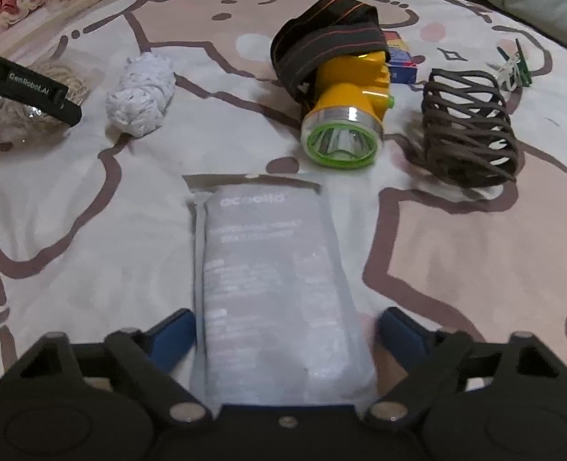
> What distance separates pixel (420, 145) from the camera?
About 21.9cm.
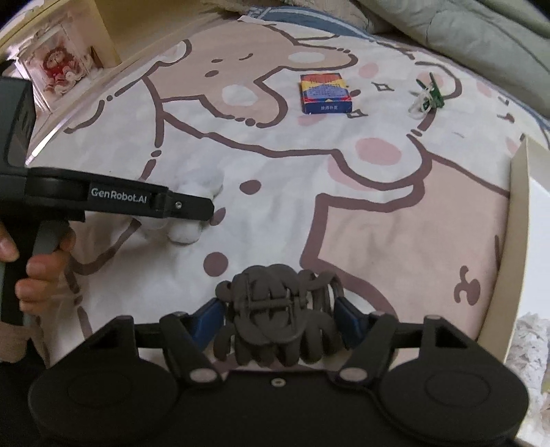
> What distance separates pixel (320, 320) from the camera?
About 12.3cm.
